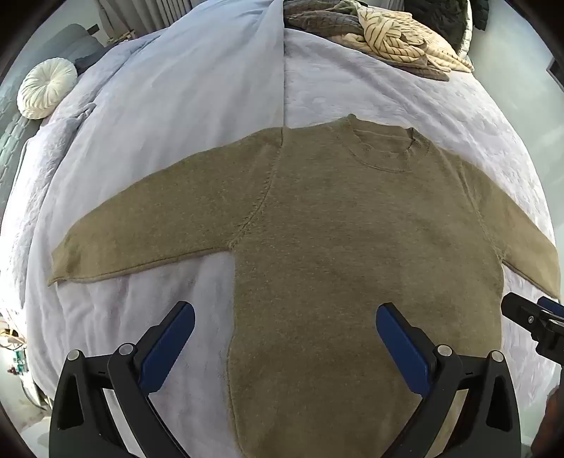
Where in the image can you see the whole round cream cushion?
(48, 92)

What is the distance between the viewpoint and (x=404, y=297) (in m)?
0.23

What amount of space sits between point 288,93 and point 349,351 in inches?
16.41

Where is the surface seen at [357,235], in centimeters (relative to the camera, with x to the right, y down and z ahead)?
(9.1, -0.5, 25.4)

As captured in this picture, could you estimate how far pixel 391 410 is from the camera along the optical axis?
0.589ft

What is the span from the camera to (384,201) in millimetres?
265

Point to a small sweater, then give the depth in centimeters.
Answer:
(317, 225), 26.0 centimeters

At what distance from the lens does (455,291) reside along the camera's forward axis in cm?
22.1

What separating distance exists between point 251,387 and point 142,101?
0.54 m

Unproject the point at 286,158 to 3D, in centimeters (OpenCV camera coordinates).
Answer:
(0.4, -11.2, 28.7)

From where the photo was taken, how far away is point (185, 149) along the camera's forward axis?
293mm

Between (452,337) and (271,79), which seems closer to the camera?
(452,337)

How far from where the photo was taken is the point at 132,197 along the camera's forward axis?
26.8cm

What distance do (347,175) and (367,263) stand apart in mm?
120

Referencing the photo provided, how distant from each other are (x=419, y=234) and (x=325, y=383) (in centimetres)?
21.9

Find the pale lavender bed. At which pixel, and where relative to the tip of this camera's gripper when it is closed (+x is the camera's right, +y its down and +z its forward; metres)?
(176,105), offset (-0.201, -0.287, 0.186)

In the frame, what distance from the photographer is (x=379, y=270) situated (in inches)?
9.44

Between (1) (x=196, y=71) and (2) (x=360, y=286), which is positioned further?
(1) (x=196, y=71)

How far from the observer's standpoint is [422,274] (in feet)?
0.77
